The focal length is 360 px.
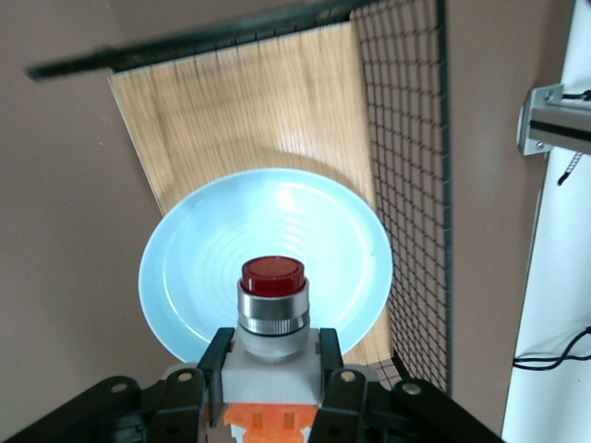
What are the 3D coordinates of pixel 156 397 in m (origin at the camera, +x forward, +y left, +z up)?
(0.112, 0.045, -0.054)

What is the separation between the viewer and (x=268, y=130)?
0.24 m

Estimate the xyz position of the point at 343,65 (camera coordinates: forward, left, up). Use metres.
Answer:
(0.229, -0.029, 0.102)

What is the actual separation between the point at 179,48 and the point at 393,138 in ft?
0.46

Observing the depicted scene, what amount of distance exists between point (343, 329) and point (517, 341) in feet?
1.50

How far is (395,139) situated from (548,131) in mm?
298

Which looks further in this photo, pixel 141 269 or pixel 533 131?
pixel 533 131

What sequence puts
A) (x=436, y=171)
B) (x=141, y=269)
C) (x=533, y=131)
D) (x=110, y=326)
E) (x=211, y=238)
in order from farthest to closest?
(x=110, y=326) > (x=533, y=131) > (x=211, y=238) > (x=141, y=269) > (x=436, y=171)

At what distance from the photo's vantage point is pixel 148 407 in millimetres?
108

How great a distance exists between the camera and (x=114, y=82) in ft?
0.69

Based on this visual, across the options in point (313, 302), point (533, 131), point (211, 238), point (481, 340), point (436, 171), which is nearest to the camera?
point (436, 171)

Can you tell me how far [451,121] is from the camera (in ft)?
1.38

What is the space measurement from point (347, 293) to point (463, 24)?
0.31 m

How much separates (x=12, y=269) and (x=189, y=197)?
31.6 centimetres

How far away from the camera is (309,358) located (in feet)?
0.44

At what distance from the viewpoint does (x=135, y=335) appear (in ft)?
1.53

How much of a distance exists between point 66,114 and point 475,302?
584 millimetres

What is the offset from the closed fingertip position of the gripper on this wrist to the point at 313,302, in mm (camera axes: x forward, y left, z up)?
(136, -23, -2)

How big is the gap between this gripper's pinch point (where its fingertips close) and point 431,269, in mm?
109

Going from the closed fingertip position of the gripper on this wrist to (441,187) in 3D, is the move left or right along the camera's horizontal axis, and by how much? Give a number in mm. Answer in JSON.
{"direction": "right", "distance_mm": 81}

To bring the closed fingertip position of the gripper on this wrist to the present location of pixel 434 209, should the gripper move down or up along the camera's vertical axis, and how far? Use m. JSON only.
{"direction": "up", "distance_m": 0.071}

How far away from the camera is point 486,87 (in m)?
0.41

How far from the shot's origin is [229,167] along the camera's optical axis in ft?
0.80

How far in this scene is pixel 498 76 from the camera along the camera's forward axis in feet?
1.33

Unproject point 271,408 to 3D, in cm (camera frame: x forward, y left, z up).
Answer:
(13.0, 1.0, -6.7)

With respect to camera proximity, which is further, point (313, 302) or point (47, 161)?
point (47, 161)

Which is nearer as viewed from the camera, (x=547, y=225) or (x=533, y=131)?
(x=533, y=131)
